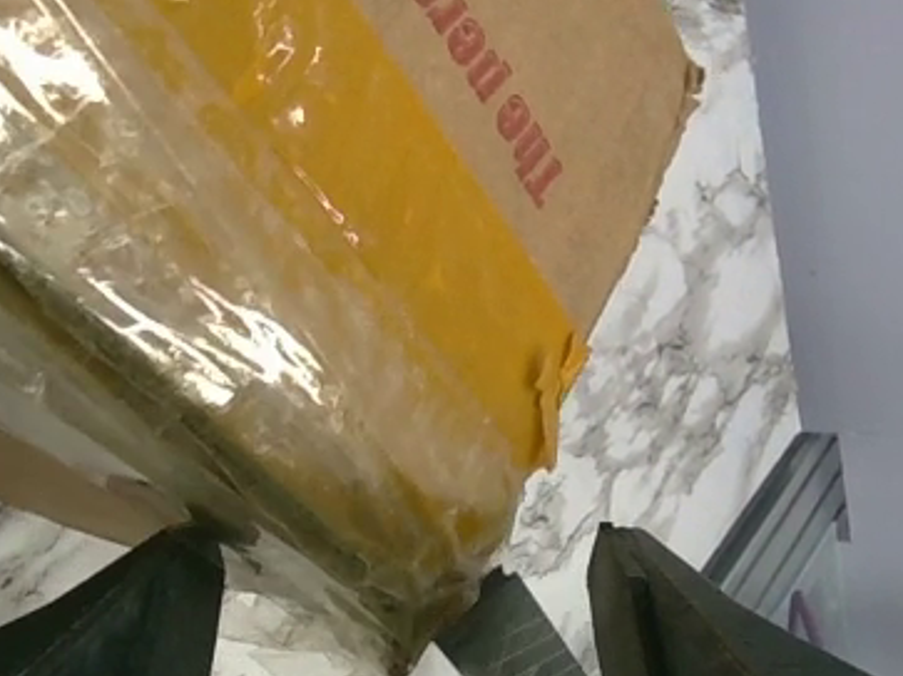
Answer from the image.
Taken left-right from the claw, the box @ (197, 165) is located 1 in left.
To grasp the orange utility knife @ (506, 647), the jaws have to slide right.
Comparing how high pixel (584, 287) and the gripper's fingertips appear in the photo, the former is higher.
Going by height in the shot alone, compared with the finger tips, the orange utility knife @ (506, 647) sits lower.
